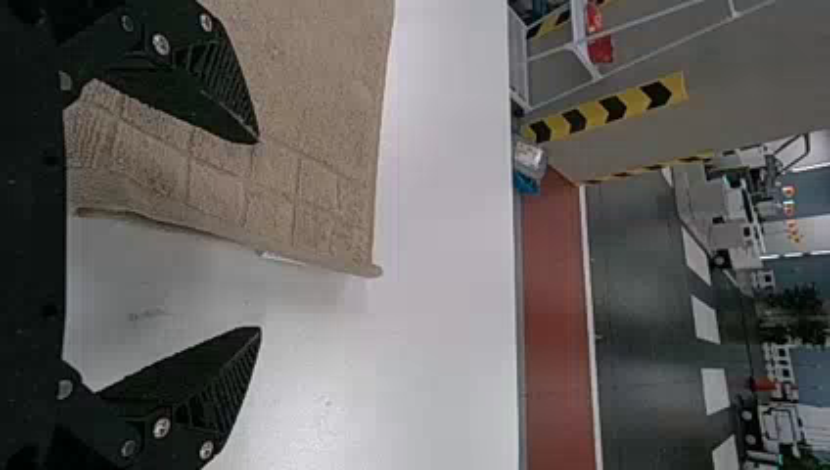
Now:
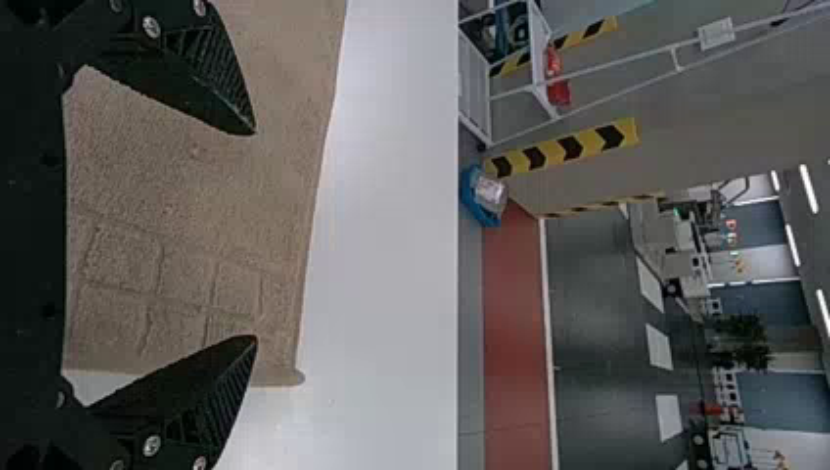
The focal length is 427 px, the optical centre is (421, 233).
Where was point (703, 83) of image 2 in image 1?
[764, 29]
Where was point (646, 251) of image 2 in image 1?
[692, 221]
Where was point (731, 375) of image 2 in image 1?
[784, 350]
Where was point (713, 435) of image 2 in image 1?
[763, 411]
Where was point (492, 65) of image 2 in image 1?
[529, 27]
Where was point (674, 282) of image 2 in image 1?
[722, 254]
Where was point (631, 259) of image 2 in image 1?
[675, 229]
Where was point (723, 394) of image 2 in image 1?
[774, 370]
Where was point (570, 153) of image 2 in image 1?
[613, 114]
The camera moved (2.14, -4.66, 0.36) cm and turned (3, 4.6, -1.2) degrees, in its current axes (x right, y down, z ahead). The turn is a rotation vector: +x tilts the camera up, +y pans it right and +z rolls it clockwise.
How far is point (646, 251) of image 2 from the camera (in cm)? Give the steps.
Match in image 1: (692, 221)
Lens distortion: small
Corrected for the turn = (692, 221) rotated by (-3, -4.6, 1.2) degrees = (646, 248)
Parallax in y = 248 - 251 = -3 px, too small to triangulate
Depth: about 659.1 cm
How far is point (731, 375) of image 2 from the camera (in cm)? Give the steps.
Match in image 1: (784, 350)
Lens distortion: small
Corrected for the turn = (784, 350) rotated by (-3, -4.6, 1.2) degrees = (731, 373)
Parallax in y = 373 - 375 = -2 px, too small to triangulate
Depth: about 1264.1 cm
